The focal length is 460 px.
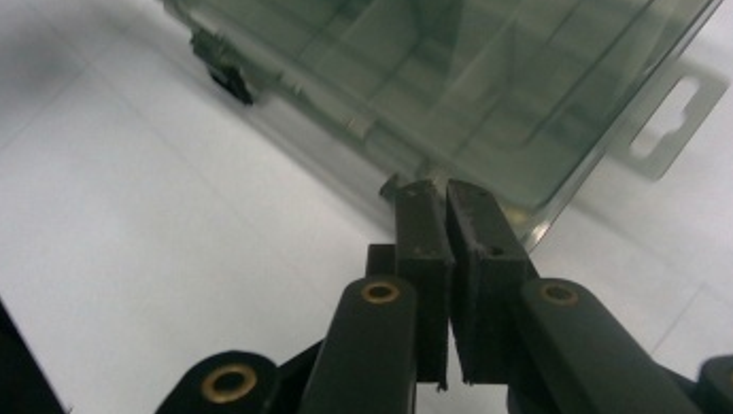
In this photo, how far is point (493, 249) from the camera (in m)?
0.078

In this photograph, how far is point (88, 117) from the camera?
259mm

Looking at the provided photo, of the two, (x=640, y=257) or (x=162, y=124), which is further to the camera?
(x=162, y=124)

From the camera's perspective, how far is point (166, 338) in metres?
0.203

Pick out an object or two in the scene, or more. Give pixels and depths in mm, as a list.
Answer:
- lid (527,221): 128 mm

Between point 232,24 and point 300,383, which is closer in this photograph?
point 300,383

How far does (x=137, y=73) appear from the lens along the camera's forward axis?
259 millimetres

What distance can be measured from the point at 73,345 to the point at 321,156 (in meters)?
0.140

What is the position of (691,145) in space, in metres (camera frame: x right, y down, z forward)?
(0.122, -0.023, 0.164)

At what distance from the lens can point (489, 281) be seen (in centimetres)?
7.5

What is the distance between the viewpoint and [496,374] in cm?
7.8

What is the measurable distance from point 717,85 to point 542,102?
0.059 metres

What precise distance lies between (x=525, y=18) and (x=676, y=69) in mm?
53

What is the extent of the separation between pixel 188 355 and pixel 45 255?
9.9 centimetres

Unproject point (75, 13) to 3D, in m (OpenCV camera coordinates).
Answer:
(-0.177, -0.118, 0.291)

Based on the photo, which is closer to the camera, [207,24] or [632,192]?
[632,192]

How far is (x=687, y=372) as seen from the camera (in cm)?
14.4

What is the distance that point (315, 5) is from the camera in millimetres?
216
